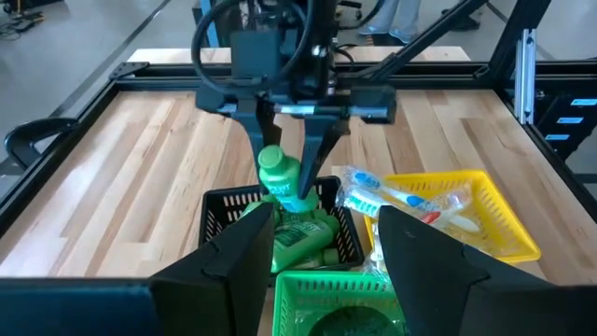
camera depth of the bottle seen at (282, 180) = 0.257 metres
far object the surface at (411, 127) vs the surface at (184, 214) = The surface at (411, 127)
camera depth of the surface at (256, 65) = 0.221 metres
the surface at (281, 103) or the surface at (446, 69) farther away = The surface at (446, 69)
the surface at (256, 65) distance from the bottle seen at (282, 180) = 0.094 metres
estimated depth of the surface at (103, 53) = 2.733 metres
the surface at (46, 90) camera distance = 2.323 metres
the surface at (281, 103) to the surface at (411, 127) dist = 0.318 metres
